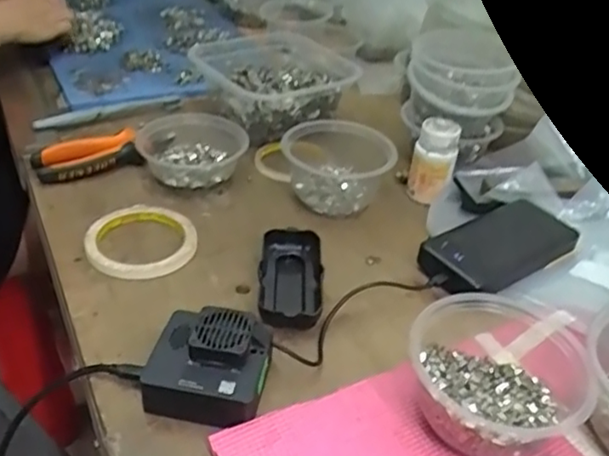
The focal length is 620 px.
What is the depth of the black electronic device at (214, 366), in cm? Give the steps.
Edges: (140, 371), (268, 371)
True size ≈ 8.9 cm
Apparent size = 268 - 140 = 128 px
Distance from the camera = focal length · true size / apparent size = 620 · 8.9 / 128 = 43.1 cm
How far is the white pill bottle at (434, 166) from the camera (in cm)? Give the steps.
Edges: (446, 118), (421, 203)
True size ≈ 9.2 cm
Apparent size = √((446 - 421)² + (203 - 118)²) = 89 px
Distance from the camera = focal length · true size / apparent size = 620 · 9.2 / 89 = 64.1 cm
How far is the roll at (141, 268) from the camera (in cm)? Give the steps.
Edges: (83, 241), (197, 241)
True size ≈ 10.5 cm
Apparent size = 197 - 83 = 114 px
Distance from the camera = focal length · true size / apparent size = 620 · 10.5 / 114 = 57.1 cm
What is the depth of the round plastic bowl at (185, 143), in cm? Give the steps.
Edges: (134, 141), (249, 141)
True size ≈ 12.5 cm
Apparent size = 249 - 134 = 115 px
Distance from the camera = focal length · true size / apparent size = 620 · 12.5 / 115 = 67.4 cm
